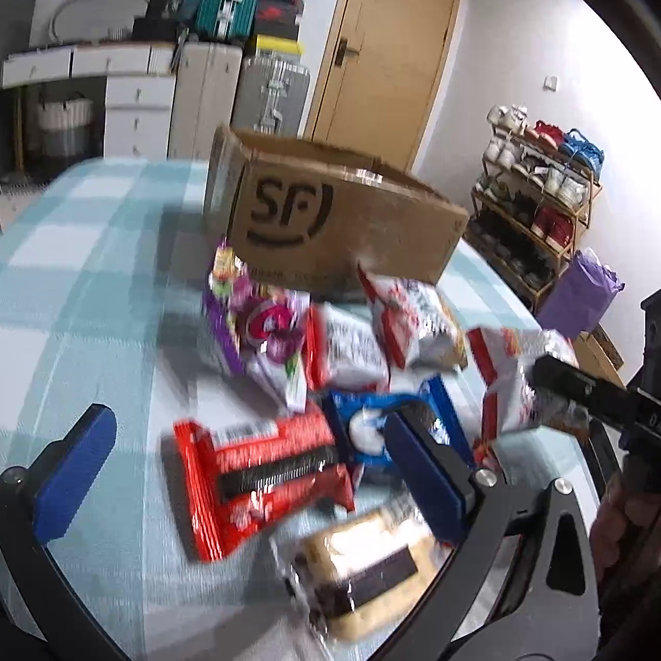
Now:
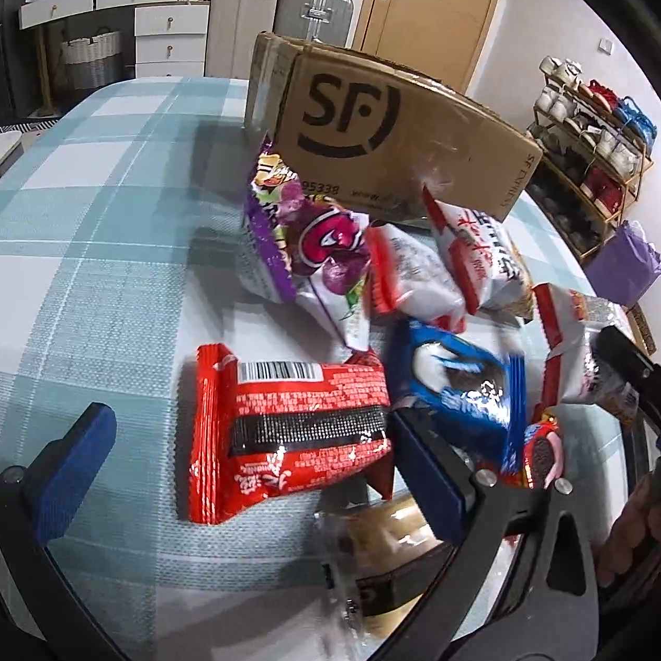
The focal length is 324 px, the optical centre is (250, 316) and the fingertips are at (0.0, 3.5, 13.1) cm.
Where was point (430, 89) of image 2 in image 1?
[360, 183]
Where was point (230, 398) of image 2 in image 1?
[210, 461]
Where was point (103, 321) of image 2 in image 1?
[87, 392]
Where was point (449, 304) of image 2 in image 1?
[373, 376]
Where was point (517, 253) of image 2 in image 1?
[448, 310]
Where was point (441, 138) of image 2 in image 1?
[372, 221]
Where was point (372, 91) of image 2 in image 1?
[309, 189]
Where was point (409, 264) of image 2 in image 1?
[337, 345]
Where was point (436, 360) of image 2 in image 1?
[368, 424]
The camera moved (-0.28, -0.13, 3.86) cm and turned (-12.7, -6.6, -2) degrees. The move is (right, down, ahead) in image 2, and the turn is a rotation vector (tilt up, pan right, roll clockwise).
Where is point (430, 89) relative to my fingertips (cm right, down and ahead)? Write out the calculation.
In image 1: (360, 183)
Lens distortion: too large to triangulate
Depth by eye ≈ 14.1 cm
Right of the camera ≈ 11.3 cm
Down from the camera ≈ -14.2 cm
Offset = (right, down, depth) - fingertips = (11.3, -14.2, 14.1) - (0.0, 3.5, 13.1) = (11.3, -17.7, 1.0) cm
Between the fingers? no
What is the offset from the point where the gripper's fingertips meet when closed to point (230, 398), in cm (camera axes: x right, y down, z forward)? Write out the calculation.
In image 1: (210, 461)
Lens distortion: too large to triangulate
Depth by eye ≈ 11.1 cm
Right of the camera = (x - centre x) · depth / focal length = (230 - 250) · 11.1 / 324 = -0.7 cm
Down from the camera = (y - centre y) · depth / focal length = (398 - 316) · 11.1 / 324 = 2.8 cm
Offset = (right, down, depth) - fingertips = (-0.7, 2.8, 11.1) - (0.0, 3.5, 13.1) = (-0.7, -0.7, -2.0) cm
Between the fingers? maybe
